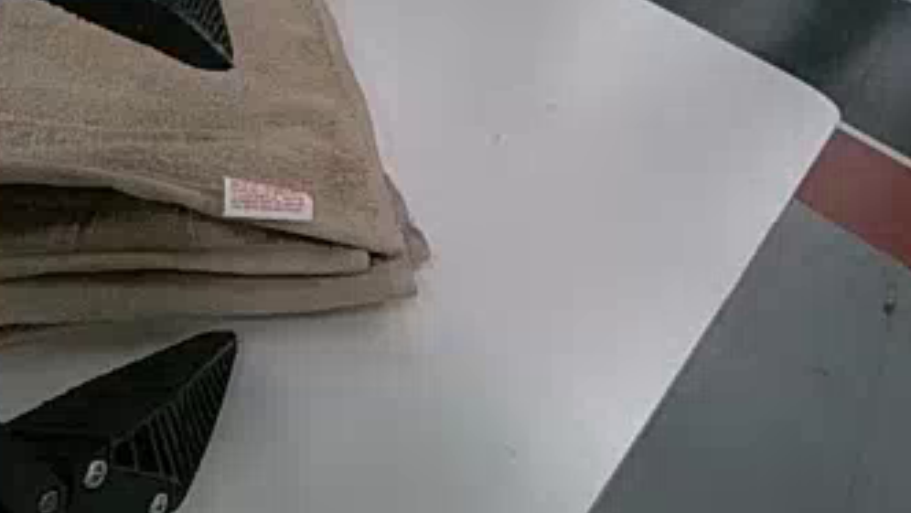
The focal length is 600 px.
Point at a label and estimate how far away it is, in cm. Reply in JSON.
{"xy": [270, 198], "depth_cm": 20.0}
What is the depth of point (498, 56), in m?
0.394
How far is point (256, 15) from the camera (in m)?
0.329
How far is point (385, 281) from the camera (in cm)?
21.7
